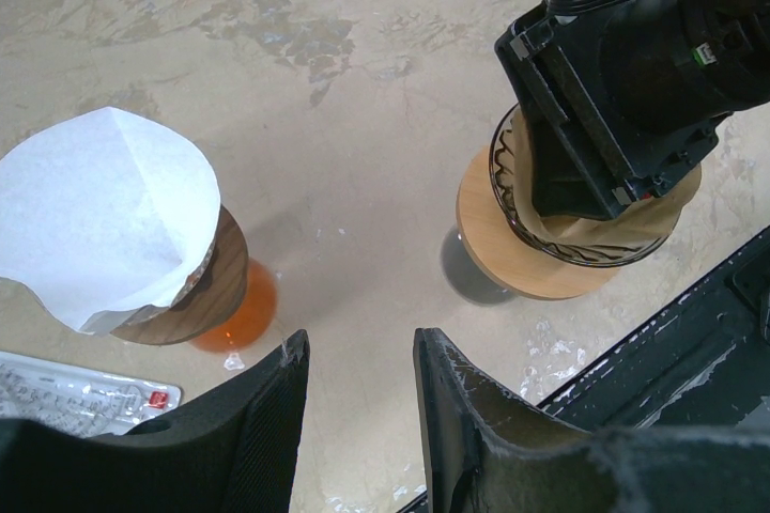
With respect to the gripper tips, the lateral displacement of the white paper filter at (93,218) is 14.2 cm to the left.
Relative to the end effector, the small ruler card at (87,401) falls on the left.
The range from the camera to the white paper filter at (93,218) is 22.6 cm.
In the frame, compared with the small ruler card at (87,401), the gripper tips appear higher.
